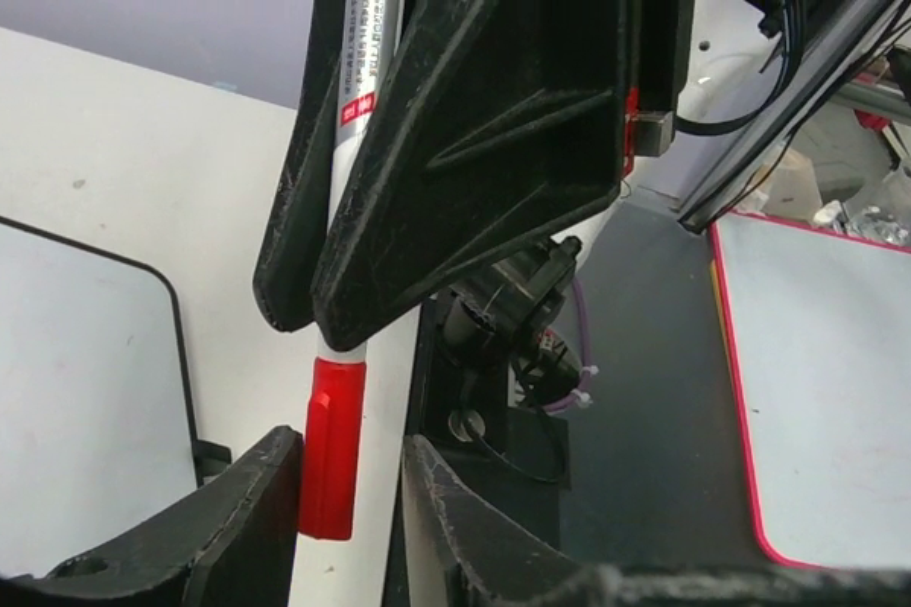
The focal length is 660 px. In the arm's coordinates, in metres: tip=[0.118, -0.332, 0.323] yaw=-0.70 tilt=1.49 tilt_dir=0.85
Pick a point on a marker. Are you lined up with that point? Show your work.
Marker: at (324, 478)
Spot straight below the gripper: (349, 447)
Offset right in the picture ≈ -0.007 m
Offset up in the picture ≈ -0.014 m
Picture right, in the arm's axes = (cos(yaw), sin(yaw)) = (cos(-0.70), sin(-0.70)) = (0.765, -0.644)
Picture up, in the arm's axes = (-sin(yaw), cos(yaw)) = (0.644, 0.765)
Move = offset right × picture right + offset up × picture up = -0.007 × (0.765, -0.644) + (-0.014) × (0.644, 0.765) = (-0.014, -0.006) m
New position = tip + move = (0.118, -0.332) + (-0.014, -0.006) = (0.104, -0.338) m
Distance to move = √((-0.014)² + (-0.006)²) = 0.015 m
Lined up (within 0.02 m)? 0.015 < 0.02, so yes
